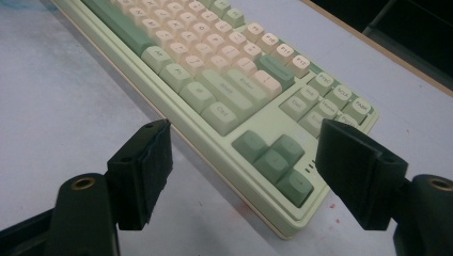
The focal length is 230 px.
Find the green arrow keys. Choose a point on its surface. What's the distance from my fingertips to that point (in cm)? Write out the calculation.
Where the fingertips would meet: at (244, 141), depth ≈ 11.2 cm
Green arrow keys: at (275, 160), depth ≈ 14.6 cm
Forward = object depth - fingertip depth = 14.6 - 11.2 = 3.4 cm
Right of the fingertips ≈ 2.2 cm
Down from the fingertips ≈ 1.4 cm
Straight-line distance = √(forward² + right² + down²) = √(3.4² + 2.2² + 1.4²) = 4.3 cm
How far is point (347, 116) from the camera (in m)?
0.19
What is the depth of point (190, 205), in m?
0.14
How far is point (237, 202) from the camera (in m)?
0.15
